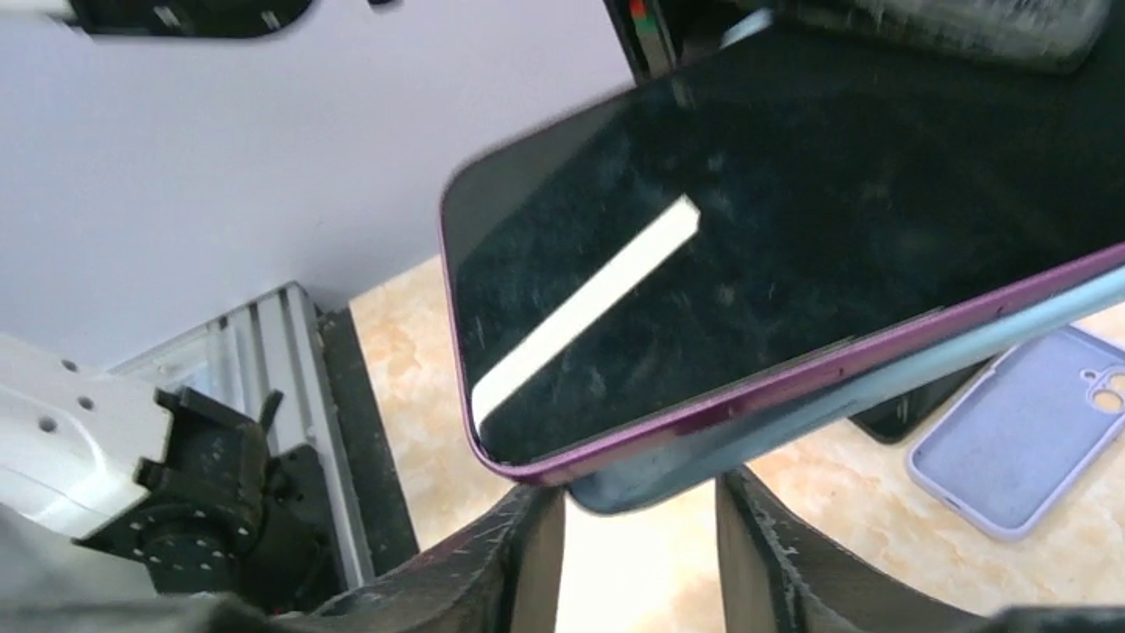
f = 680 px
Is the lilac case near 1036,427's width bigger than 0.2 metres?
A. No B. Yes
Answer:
A
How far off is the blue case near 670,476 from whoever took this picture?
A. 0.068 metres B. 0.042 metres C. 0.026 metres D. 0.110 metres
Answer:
D
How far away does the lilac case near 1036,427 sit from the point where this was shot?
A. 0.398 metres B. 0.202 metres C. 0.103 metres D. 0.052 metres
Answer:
A
